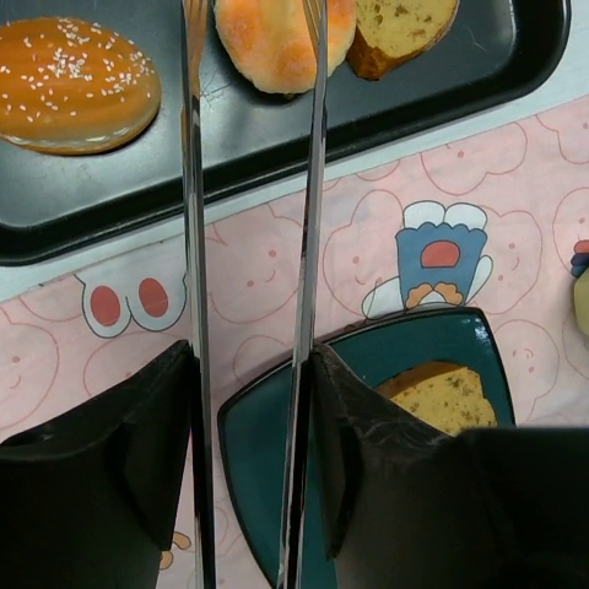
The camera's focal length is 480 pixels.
> L/R offset to the black tray at x=10, y=205 from the tips? Write numbers in words.
Twelve centimetres left
> What's nearer the fingertips, the teal plate at x=394, y=344 or the pink placemat at x=566, y=180?
The teal plate
> can u tell if the round roll at x=55, y=85 is left or right of gripper
Left
> How far in front of the tool tip does the black tray at x=10, y=205 sit along the tool axis, ignoring sideways offset? Write numbers in words.
Ten centimetres
> tcp to the round roll at x=55, y=85 along the approach axis, how far
Write numbers in words.
Eleven centimetres
